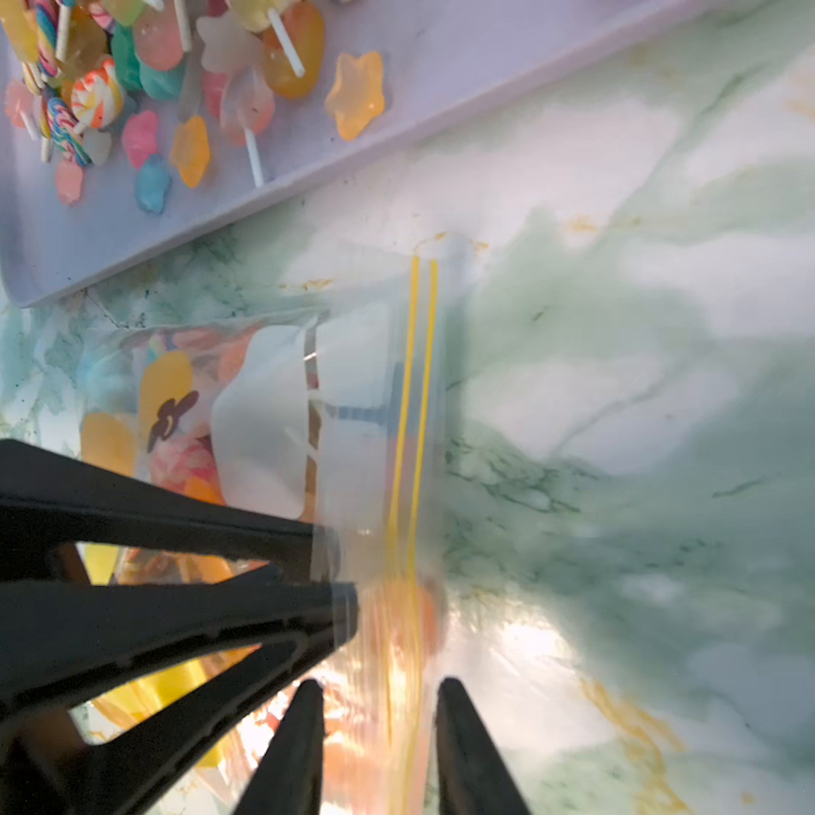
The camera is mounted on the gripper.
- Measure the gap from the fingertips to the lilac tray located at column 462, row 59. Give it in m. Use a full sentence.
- The straight-line distance between the gripper tips and the lilac tray located at column 462, row 59 is 0.142 m.
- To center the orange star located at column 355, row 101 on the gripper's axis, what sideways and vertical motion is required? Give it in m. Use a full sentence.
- Move the gripper 0.004 m to the left and 0.103 m up.
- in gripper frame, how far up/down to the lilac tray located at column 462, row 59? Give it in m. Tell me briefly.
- It's 0.111 m up in the gripper's frame.
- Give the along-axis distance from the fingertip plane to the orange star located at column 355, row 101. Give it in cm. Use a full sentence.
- The remaining forward travel before the fingers are even with the orange star located at column 355, row 101 is 9.8 cm.
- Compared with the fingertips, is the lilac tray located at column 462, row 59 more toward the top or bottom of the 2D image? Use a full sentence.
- The lilac tray located at column 462, row 59 is nearer the top of the 2D image than the fingertips.
